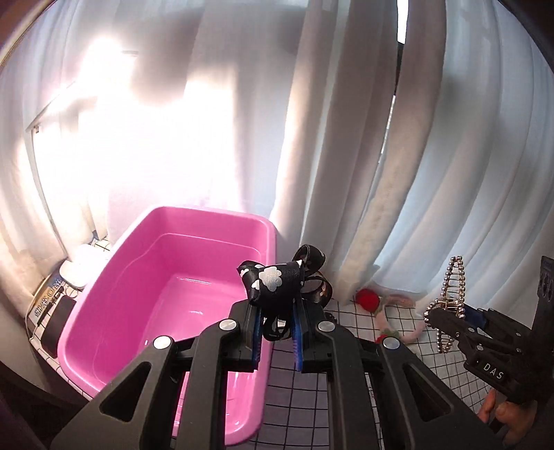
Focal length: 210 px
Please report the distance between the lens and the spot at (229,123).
approximately 28.2 centimeters
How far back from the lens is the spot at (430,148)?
approximately 30.4 centimeters
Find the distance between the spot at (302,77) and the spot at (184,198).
approximately 31.1 centimeters
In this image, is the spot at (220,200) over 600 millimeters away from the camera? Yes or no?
no
